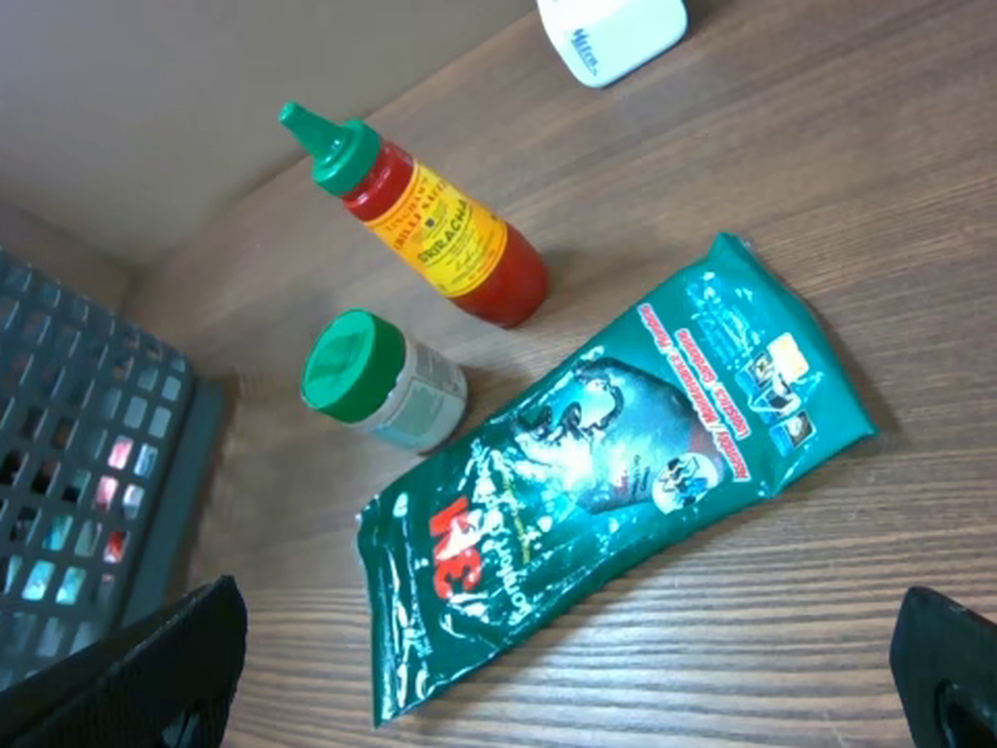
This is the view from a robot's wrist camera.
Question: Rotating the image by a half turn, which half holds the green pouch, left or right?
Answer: left

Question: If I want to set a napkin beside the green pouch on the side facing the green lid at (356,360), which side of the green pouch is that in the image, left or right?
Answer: left

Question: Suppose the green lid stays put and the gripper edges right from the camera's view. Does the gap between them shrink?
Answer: no

